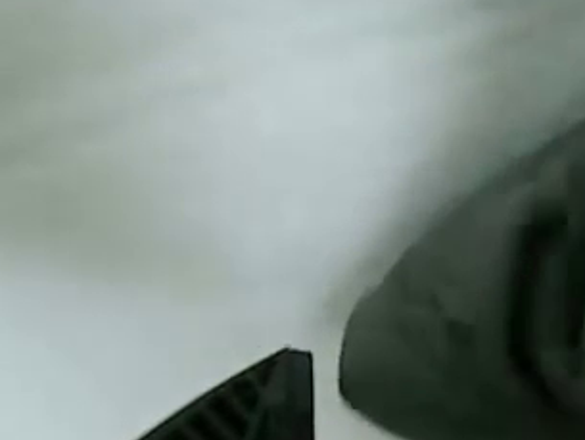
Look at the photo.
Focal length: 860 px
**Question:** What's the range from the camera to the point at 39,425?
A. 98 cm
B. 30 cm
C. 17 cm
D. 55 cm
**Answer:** C

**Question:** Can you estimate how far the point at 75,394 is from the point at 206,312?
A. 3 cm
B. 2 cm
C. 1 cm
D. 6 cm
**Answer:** A

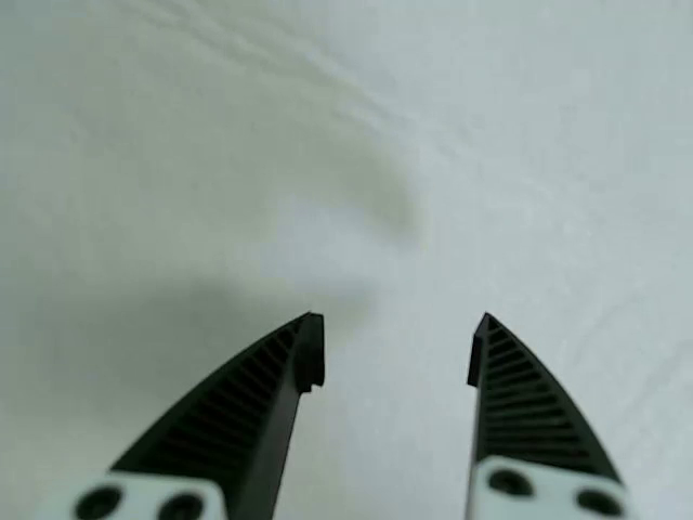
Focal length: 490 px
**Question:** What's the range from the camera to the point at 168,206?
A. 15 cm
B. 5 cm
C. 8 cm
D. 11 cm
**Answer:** A

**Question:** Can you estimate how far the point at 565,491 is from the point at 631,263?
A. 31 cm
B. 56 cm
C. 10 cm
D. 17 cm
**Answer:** C

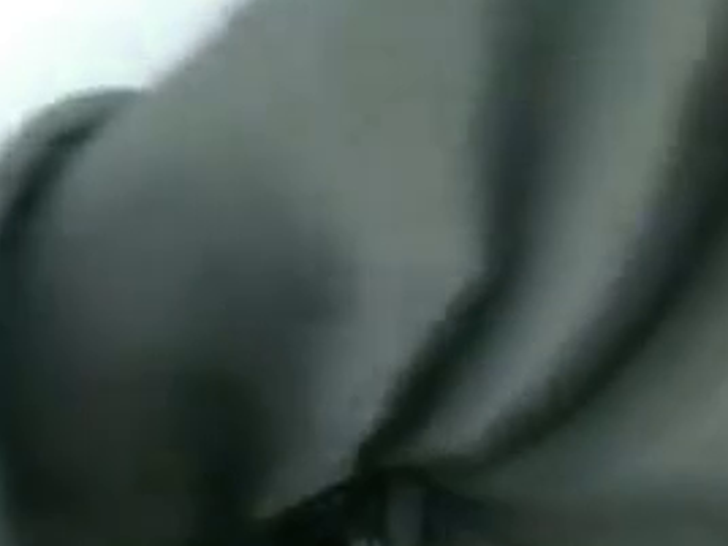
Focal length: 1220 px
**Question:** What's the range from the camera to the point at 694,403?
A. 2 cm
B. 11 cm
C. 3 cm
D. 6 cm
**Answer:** B

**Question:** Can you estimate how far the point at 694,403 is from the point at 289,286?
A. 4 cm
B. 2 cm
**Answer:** A

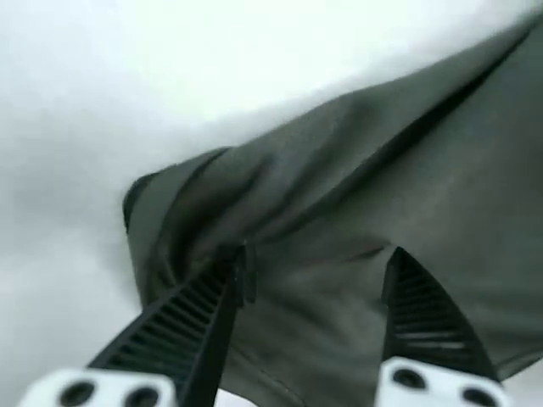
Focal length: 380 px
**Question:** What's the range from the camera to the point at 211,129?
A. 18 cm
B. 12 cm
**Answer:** B

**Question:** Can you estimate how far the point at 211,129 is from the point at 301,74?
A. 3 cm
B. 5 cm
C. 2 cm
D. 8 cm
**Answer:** A

